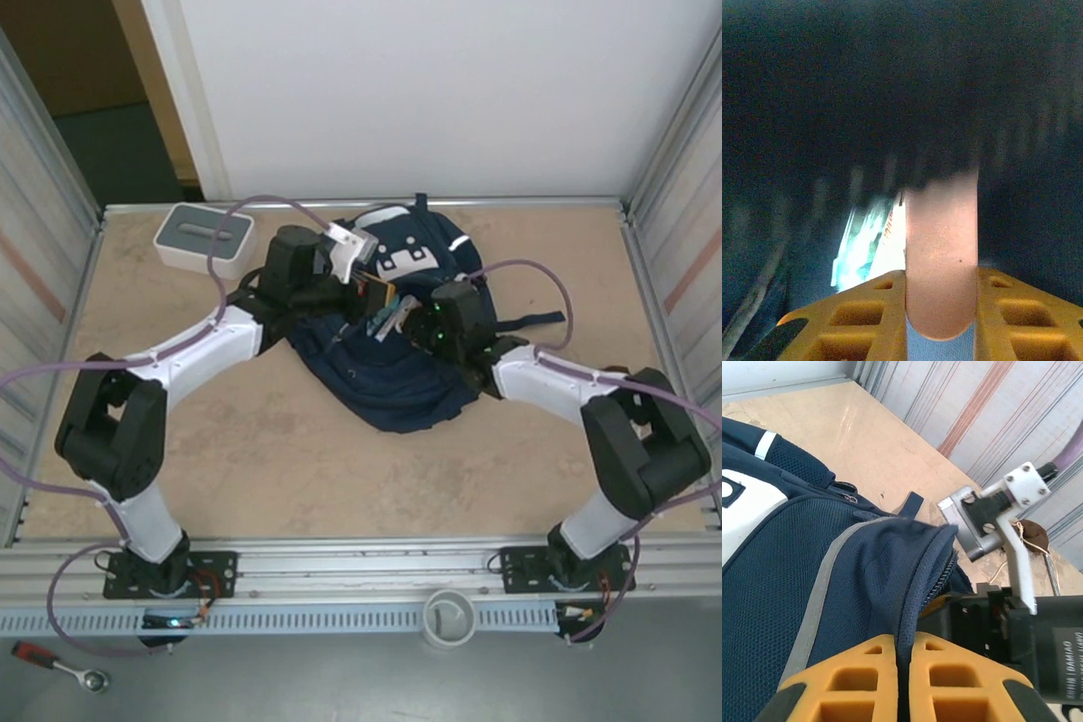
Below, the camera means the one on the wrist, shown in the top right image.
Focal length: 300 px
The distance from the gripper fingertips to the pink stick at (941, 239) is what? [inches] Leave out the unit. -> 0.8
